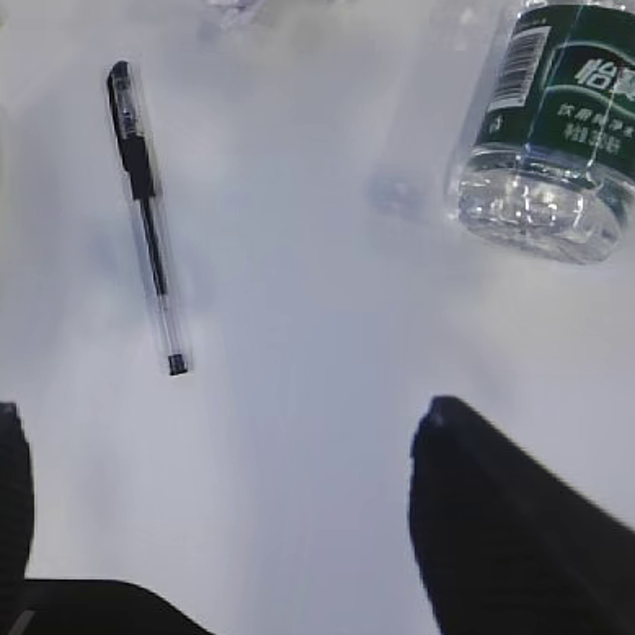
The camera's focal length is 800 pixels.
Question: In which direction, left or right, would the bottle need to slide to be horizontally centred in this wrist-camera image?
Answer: Left.

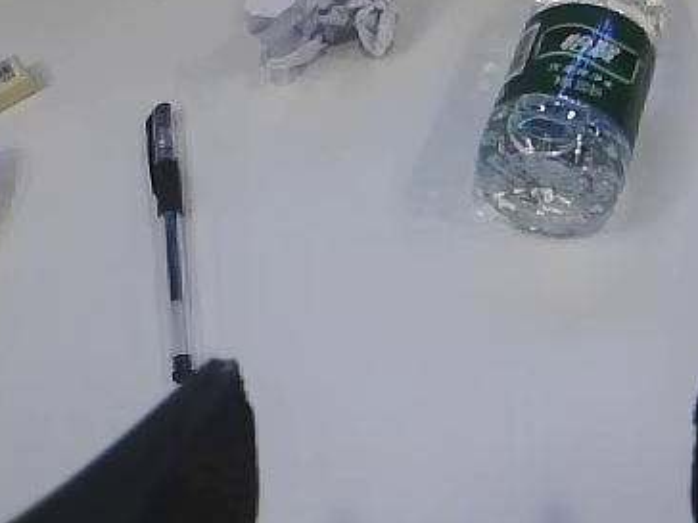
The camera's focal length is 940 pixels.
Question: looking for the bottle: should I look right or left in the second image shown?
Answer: Right.

